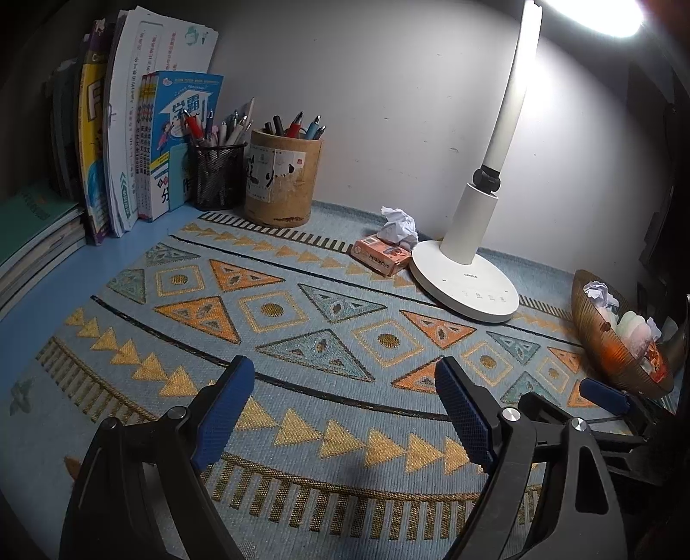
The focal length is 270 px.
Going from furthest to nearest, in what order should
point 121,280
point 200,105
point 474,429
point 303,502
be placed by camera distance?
point 200,105
point 121,280
point 303,502
point 474,429

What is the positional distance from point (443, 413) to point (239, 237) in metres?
0.281

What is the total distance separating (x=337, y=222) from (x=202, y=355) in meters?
0.279

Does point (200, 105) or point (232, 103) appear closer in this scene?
point (200, 105)

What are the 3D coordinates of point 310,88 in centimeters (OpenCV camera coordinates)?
(-4.5, -28.8, 30.1)

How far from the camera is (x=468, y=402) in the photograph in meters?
0.079

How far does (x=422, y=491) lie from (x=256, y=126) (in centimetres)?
46.7

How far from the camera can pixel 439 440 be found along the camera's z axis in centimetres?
14.7

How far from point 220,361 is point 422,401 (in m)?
0.144

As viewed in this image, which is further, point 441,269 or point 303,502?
point 441,269

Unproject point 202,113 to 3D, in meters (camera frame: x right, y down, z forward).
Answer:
(-0.212, -0.264, 0.296)

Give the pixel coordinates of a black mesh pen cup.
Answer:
[215,175]

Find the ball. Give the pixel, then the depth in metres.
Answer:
[398,224], 0.302 metres

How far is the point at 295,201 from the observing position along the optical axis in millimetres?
321

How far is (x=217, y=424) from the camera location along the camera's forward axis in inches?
2.83

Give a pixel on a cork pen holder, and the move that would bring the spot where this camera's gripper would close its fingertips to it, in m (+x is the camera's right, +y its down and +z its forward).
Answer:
[282,179], offset (-0.072, -0.165, 0.164)

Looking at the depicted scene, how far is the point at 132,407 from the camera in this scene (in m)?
0.115

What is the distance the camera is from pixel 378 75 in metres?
0.278

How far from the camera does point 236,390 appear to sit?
0.091 m

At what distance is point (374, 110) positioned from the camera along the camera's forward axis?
0.308 metres

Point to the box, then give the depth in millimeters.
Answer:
(380, 256), 291 millimeters
